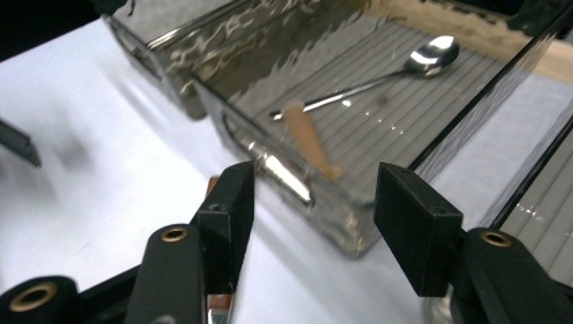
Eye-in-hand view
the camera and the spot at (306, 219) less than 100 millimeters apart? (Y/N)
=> N
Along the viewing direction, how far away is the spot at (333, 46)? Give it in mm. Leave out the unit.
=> 291
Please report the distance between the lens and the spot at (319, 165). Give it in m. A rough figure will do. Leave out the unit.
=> 0.21
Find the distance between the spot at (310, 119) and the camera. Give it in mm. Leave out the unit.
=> 259
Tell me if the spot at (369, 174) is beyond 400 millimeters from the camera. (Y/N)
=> N
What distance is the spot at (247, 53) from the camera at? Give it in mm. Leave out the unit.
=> 225
